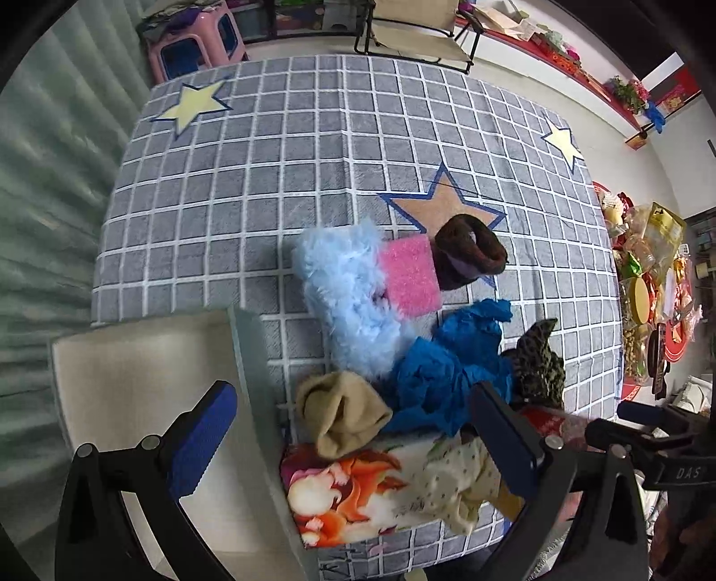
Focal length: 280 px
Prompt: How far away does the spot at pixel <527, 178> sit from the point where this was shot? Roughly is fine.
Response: Depth: 12 in.

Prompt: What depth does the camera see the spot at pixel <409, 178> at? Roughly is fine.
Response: Somewhere near 11 in.

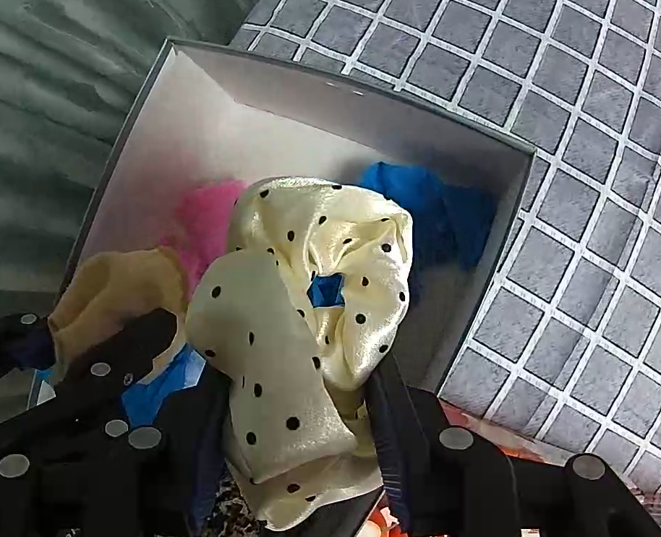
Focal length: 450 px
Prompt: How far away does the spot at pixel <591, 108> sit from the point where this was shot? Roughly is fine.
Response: Depth: 10 in.

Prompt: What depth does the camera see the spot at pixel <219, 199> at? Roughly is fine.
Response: Somewhere near 11 in.

